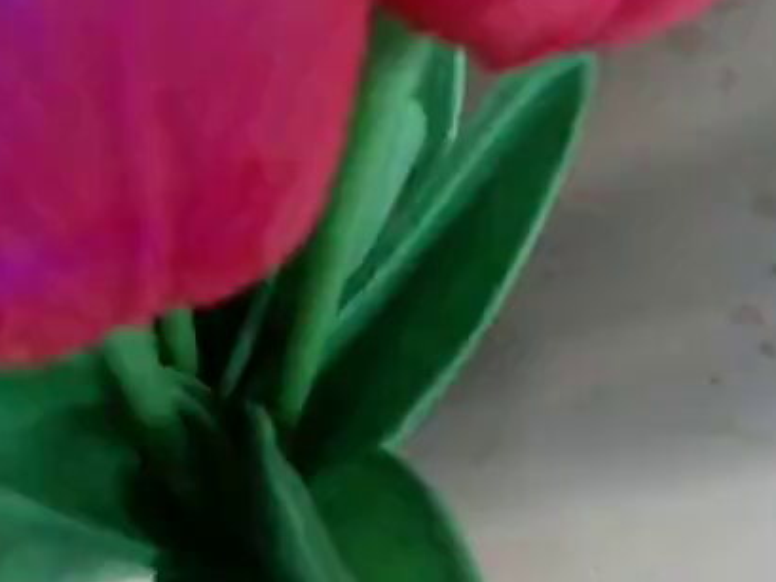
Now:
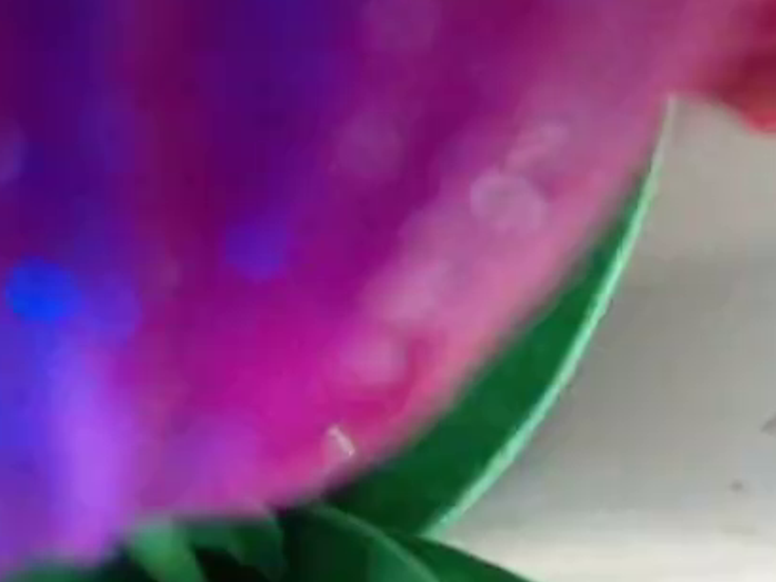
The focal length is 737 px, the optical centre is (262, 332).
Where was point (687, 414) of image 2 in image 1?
[657, 309]
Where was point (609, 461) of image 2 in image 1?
[598, 363]
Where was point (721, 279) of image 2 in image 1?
[665, 179]
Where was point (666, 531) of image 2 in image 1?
[658, 431]
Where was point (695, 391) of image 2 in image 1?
[660, 286]
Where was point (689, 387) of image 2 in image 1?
[655, 283]
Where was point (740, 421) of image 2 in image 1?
[704, 313]
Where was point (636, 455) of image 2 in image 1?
[620, 355]
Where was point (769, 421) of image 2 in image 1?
[728, 310]
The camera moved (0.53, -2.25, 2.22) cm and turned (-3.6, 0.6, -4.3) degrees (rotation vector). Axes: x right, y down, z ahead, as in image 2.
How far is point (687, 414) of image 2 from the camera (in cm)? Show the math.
Same point in image 1: (657, 309)
Lens distortion: small
Corrected for the turn = (657, 309) rotated by (3.6, -0.6, 4.3) degrees = (651, 292)
Parallax in y = 292 - 414 = -122 px
Pixels from centre = 292 - 332 = -40 px
Depth = (focal length × move down - pixels from centre × move ahead) / parallax = (737 × (-2.25) - (-40) × 2.22) / (-122) = (-1658.25 - (-88.8)) / (-122) = -1569.45 / (-122) = 12.9 cm
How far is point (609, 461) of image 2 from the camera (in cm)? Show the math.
Same point in image 1: (598, 363)
Lens distortion: small
Corrected for the turn = (598, 363) rotated by (3.6, -0.6, 4.3) degrees = (587, 341)
Parallax in y = 341 - 461 = -120 px
Pixels from centre = 341 - 332 = 9 px
Depth = (focal length × move down - pixels from centre × move ahead) / parallax = (737 × (-2.25) - 9 × 2.22) / (-120) = (-1658.25 - 19.98) / (-120) = -1678.23 / (-120) = 14.0 cm
